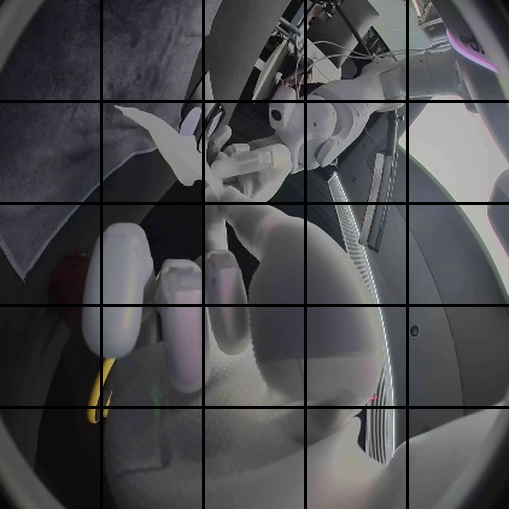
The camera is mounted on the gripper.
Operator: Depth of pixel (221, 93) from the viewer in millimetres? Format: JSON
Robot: {"result_mm": 382}
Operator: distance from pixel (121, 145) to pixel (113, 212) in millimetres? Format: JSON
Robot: {"result_mm": 102}
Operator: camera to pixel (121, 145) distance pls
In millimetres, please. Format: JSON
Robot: {"result_mm": 147}
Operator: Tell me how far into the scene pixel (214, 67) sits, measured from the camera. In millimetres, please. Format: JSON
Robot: {"result_mm": 254}
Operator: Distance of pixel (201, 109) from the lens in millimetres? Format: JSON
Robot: {"result_mm": 318}
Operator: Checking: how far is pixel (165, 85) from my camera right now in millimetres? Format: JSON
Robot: {"result_mm": 163}
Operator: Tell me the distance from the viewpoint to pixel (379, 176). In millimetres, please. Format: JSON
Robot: {"result_mm": 594}
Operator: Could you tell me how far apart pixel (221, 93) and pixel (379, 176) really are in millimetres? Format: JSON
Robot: {"result_mm": 723}
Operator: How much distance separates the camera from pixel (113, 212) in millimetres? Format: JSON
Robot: {"result_mm": 203}
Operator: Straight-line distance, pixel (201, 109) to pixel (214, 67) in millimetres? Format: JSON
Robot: {"result_mm": 90}
